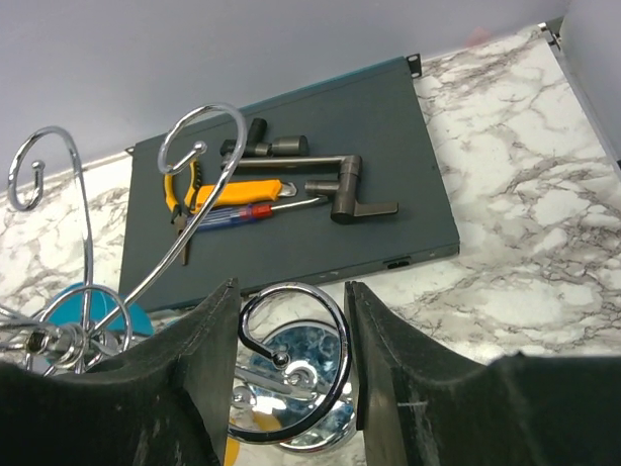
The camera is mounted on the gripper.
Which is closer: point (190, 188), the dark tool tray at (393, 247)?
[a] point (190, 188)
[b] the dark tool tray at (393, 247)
b
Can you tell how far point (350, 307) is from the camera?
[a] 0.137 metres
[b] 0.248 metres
a
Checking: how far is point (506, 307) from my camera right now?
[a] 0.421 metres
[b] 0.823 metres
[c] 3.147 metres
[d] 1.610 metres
a
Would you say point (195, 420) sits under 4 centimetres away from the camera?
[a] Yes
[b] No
b
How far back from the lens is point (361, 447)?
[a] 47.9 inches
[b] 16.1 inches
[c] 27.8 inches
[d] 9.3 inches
b
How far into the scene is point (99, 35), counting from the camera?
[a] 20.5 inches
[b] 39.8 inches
a
